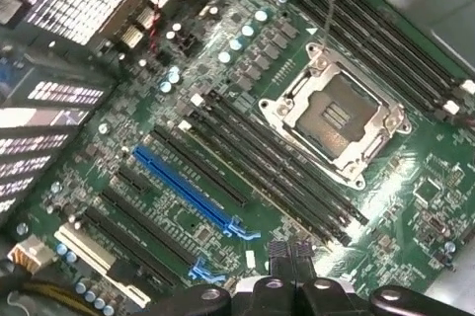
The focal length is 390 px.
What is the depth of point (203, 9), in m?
0.29
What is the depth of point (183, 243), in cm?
30.0
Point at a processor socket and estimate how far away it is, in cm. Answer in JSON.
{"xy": [333, 113], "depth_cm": 29.7}
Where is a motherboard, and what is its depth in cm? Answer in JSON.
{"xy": [282, 110], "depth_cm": 29.3}
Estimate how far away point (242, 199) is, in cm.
29.0
